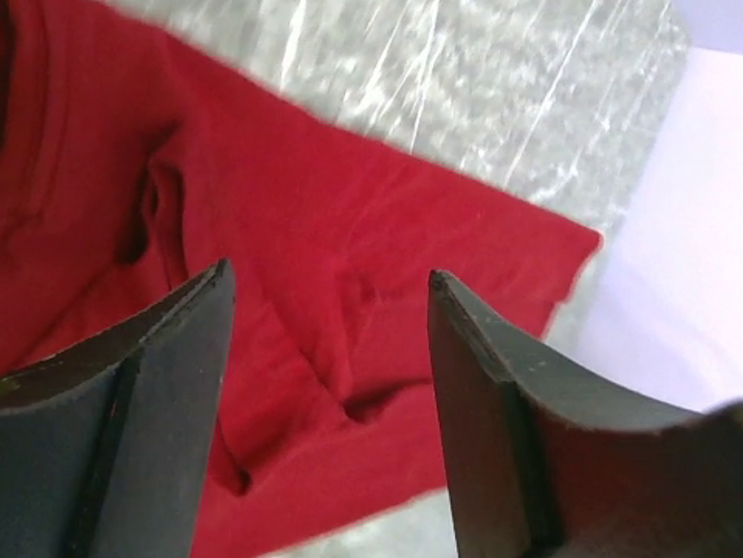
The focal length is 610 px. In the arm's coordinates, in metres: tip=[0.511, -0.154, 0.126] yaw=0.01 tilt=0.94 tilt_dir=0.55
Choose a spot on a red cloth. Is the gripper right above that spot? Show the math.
Red cloth: at (62, 161)
Going straight down, the gripper lands at: (127, 179)
Error right in the image ≈ -0.019 m
Error up in the image ≈ 0.011 m
Image right, in the arm's axes = (cos(yaw), sin(yaw)) = (cos(0.01), sin(0.01)) = (1.000, 0.010)
Image up, in the arm's axes = (-sin(yaw), cos(yaw)) = (-0.010, 1.000)
Move = error right × image right + error up × image up = -0.019 × (1.000, 0.010) + 0.011 × (-0.010, 1.000) = (-0.019, 0.011) m
New position = tip + move = (0.511, -0.154) + (-0.019, 0.011) = (0.492, -0.143) m
Length of the move = √((-0.019)² + 0.011²) = 0.022 m
Lined up (within 0.02 m)? 0.022 ≥ 0.02, so no
